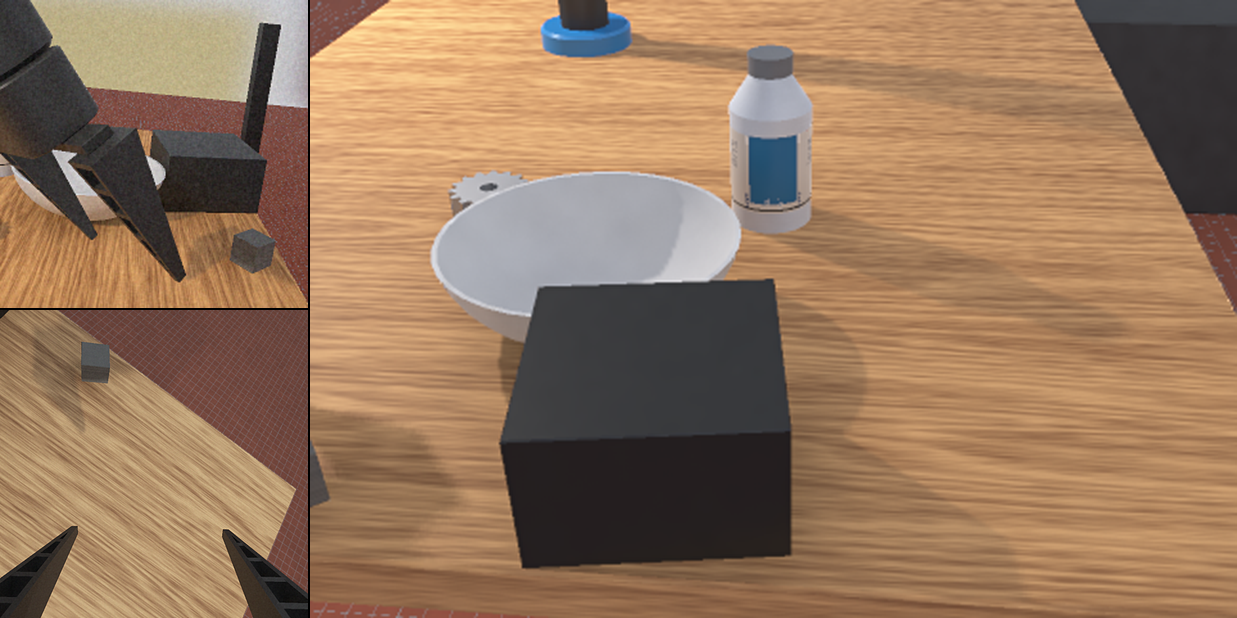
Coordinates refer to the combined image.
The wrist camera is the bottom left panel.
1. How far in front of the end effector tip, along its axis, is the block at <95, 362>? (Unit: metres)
0.125 metres.
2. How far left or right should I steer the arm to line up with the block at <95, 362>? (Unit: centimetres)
Left: 5.9 centimetres.
